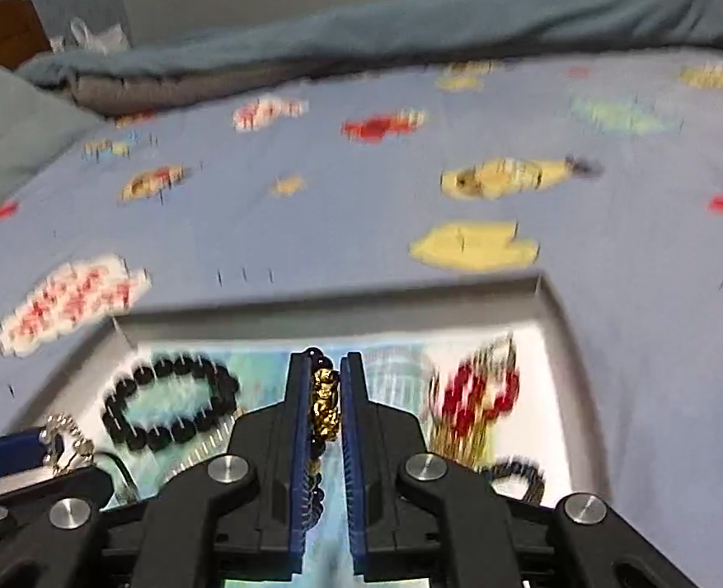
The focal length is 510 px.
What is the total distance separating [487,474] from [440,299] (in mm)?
114

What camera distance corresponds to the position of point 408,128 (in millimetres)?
672

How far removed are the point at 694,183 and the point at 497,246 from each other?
217 millimetres

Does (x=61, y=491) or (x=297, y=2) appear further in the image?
(x=297, y=2)

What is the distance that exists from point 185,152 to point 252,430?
2.550ft

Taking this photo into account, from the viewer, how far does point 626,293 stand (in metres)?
0.293

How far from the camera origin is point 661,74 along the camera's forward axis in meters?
0.700

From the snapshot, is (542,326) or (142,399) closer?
(542,326)

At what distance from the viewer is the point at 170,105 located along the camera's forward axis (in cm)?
109.6

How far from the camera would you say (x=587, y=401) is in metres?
0.196

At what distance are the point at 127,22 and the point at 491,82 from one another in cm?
210.1

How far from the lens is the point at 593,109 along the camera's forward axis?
0.607m

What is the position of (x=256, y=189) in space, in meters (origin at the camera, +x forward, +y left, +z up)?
(0.584, 0.124, 0.123)

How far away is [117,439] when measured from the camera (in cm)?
26.7

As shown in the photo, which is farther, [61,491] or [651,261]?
[651,261]

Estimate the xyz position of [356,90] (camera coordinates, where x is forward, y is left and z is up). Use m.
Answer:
(0.936, 0.006, 0.396)

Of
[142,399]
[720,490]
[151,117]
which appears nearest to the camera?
[720,490]

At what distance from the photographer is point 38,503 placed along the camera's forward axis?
132 mm

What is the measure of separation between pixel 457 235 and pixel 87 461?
0.310 meters

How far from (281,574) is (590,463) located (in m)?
0.152

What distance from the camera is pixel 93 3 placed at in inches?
69.97

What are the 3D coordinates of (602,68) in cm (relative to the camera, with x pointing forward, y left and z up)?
(78.4, -44.7, 39.5)

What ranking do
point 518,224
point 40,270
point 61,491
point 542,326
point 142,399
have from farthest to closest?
point 40,270 > point 518,224 > point 142,399 > point 542,326 > point 61,491
